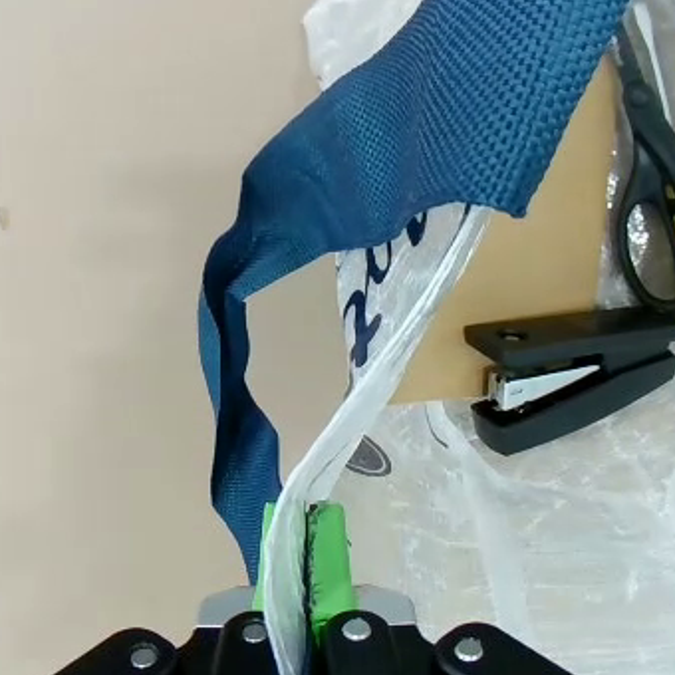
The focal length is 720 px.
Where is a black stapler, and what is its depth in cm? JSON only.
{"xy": [572, 368], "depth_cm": 31.9}
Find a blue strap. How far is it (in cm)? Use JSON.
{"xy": [459, 64], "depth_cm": 10.6}
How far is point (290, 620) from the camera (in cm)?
11.6
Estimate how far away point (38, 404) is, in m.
0.378
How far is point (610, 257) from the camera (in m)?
0.347
